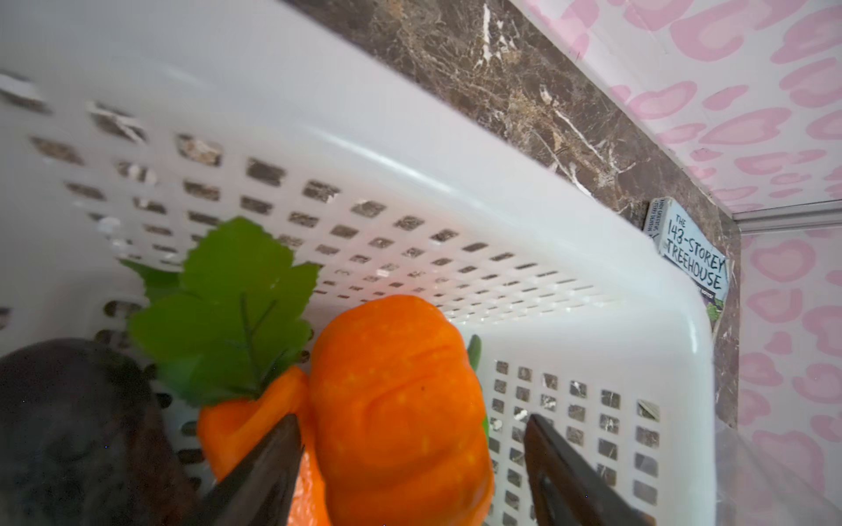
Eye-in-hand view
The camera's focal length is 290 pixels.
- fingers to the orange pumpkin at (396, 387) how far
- 1.7 cm.
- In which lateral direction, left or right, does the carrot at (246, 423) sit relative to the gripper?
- Left.
